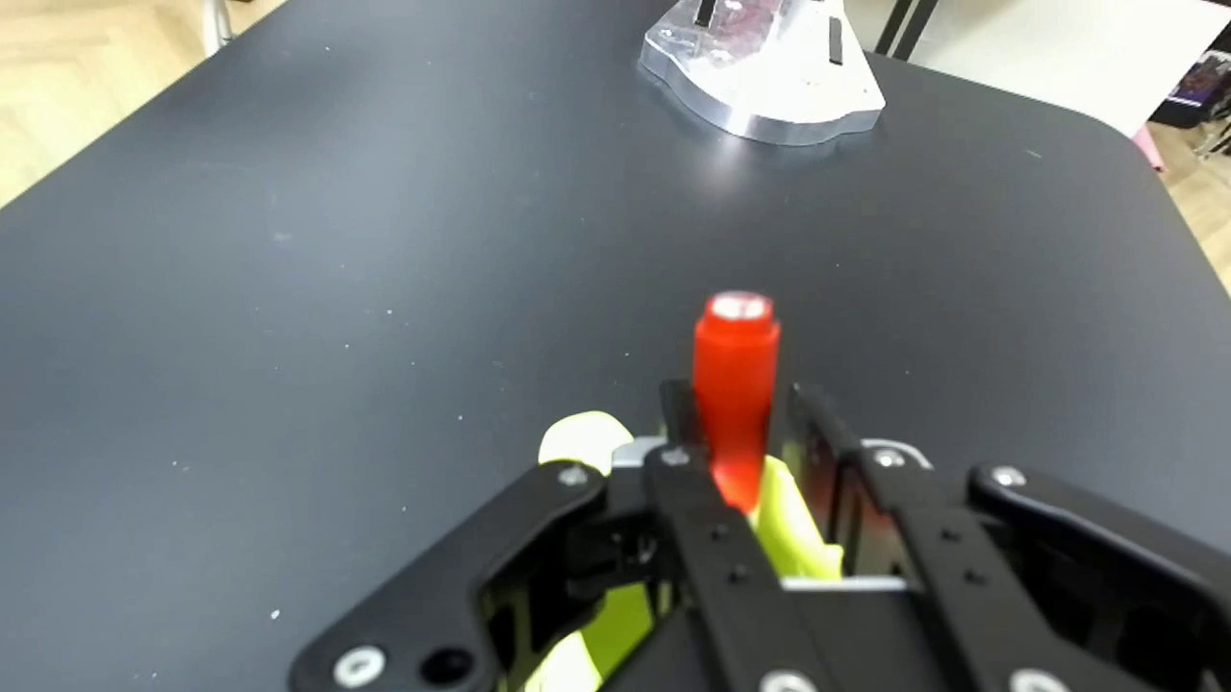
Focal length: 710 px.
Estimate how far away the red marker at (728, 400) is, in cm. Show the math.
Real size ≈ 1.7 cm
Edges: (697, 397), (770, 405)
Size in pixels = √((770 - 697)² + (405 - 397)²) = 73 px
Depth = focal length · real size / size in pixels = 710 · 1.7 / 73 = 16.5 cm
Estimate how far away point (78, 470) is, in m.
0.256
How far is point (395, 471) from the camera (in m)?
0.279
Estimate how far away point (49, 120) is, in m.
1.492
